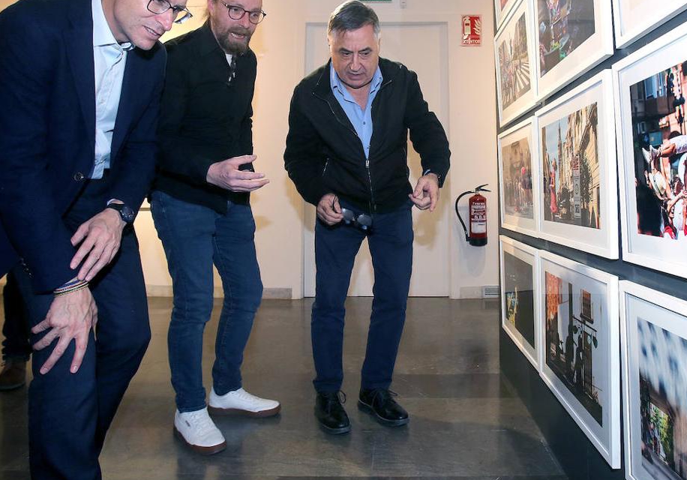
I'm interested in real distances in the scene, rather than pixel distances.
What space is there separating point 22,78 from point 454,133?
13.3ft

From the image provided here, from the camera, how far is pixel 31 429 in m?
1.32

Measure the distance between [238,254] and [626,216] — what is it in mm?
1428

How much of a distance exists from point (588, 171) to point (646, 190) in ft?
1.00

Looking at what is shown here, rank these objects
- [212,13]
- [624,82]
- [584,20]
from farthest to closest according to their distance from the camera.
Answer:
[212,13], [584,20], [624,82]

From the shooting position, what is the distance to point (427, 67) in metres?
4.89

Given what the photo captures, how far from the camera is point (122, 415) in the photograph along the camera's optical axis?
7.73 ft

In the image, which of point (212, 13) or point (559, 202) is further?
point (212, 13)

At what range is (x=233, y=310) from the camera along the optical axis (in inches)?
85.5

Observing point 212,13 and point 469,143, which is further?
point 469,143

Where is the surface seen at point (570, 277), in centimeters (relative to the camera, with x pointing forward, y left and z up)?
(155, -68, -11)

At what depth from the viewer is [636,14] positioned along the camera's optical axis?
1.06m

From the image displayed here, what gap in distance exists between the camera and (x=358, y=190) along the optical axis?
6.84ft

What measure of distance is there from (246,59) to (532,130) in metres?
1.14

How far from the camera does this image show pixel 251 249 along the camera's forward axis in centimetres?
217

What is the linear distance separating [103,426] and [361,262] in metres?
3.56

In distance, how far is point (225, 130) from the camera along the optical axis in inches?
80.2

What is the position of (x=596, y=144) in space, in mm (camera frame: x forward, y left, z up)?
(1280, -637, 240)

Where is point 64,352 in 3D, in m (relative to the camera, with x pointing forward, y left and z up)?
(1.25, 0.63, -0.25)

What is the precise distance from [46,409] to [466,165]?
4134 mm

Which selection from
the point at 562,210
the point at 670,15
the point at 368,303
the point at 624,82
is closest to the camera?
the point at 670,15

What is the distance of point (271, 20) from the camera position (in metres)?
4.92

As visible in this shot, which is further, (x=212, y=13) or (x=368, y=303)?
(x=368, y=303)
